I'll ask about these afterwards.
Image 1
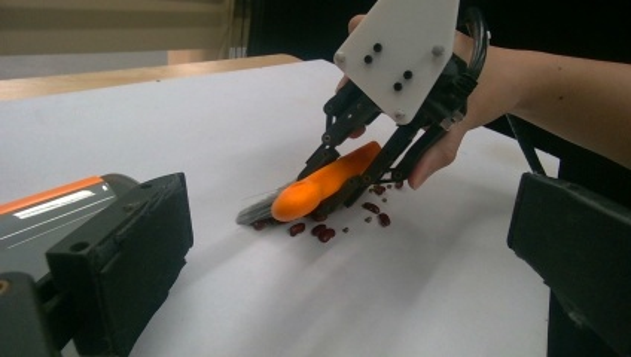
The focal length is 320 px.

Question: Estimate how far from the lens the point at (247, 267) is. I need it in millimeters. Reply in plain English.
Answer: Looks like 220 mm.

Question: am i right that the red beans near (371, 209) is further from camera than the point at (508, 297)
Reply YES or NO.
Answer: YES

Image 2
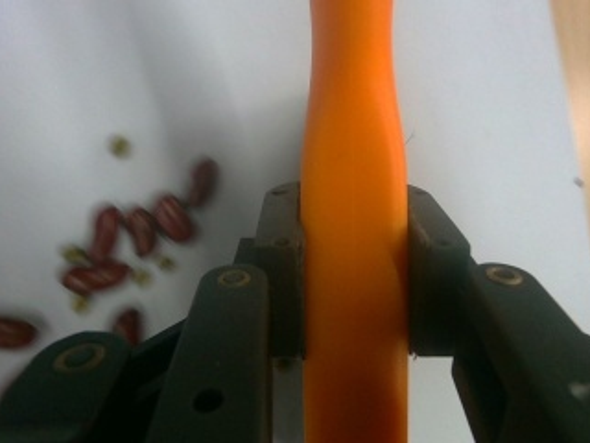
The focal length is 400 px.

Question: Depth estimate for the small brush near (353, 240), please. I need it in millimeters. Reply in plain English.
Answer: 71 mm, roughly.

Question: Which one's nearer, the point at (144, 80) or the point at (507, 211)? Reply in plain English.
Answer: The closer one is the point at (144, 80).

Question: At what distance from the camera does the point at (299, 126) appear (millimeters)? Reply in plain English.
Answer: It's roughly 141 mm from the lens.

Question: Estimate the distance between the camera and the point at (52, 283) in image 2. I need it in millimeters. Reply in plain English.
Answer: 110 mm or so.

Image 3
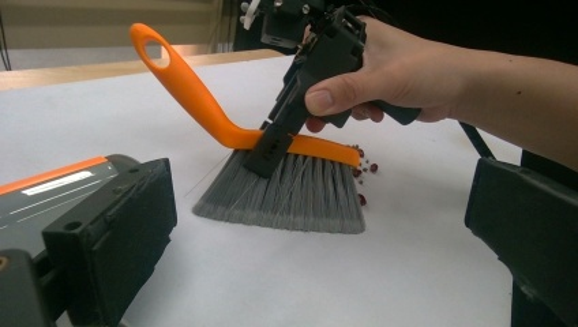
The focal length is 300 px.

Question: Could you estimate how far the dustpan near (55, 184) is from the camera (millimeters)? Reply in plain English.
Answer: 219 mm or so.

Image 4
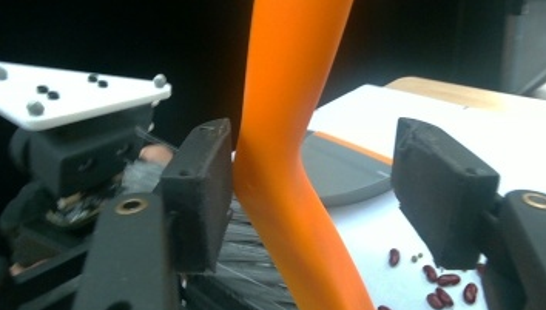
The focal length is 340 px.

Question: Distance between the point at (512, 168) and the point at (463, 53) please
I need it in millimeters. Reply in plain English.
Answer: Best guess: 1162 mm.

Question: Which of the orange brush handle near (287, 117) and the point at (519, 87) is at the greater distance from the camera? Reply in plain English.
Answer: The point at (519, 87) is further.

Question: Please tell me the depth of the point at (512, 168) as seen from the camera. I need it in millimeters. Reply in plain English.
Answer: 344 mm.

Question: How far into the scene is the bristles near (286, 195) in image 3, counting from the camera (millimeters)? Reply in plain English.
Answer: The depth is 242 mm.

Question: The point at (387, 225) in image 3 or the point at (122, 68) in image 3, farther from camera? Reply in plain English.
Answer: The point at (122, 68) in image 3 is more distant.

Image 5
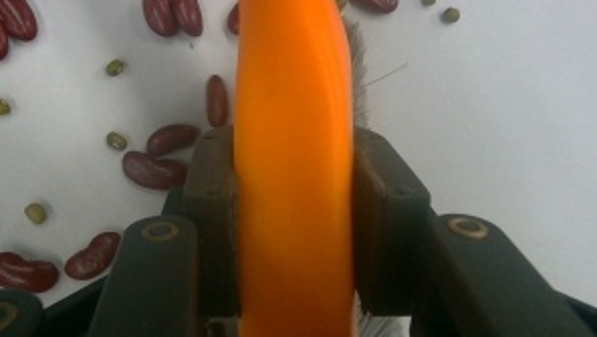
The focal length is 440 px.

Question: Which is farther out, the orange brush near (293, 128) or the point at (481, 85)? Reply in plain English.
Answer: The point at (481, 85) is more distant.

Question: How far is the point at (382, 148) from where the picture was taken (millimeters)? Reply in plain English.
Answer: Approximately 89 mm.

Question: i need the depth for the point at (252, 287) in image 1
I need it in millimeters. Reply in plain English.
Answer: About 208 mm.

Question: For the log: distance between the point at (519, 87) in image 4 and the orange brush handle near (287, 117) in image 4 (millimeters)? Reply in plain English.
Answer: Somewhere around 1824 mm.

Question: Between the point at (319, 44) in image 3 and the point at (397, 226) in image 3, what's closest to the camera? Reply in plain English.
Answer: Going with the point at (319, 44) in image 3.

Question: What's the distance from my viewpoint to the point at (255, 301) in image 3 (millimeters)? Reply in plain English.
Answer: I'd estimate 186 mm.

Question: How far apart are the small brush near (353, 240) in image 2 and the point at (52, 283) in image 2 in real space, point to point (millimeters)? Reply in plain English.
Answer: I get 85 mm.

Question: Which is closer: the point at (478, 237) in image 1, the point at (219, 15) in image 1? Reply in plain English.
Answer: The point at (478, 237) in image 1 is nearer the lens.

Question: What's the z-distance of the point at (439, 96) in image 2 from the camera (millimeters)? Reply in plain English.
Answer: I'd say 173 mm.

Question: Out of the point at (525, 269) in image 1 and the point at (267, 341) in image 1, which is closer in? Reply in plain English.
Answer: Closer: the point at (267, 341) in image 1

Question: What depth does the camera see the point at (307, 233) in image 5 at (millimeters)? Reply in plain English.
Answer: That's 75 mm.

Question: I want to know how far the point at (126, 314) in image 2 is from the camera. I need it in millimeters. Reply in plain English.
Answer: Its depth is about 117 mm.

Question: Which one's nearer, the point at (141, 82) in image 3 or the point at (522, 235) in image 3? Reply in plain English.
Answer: The point at (522, 235) in image 3 is in front.

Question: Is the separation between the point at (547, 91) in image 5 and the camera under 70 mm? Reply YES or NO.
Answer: NO

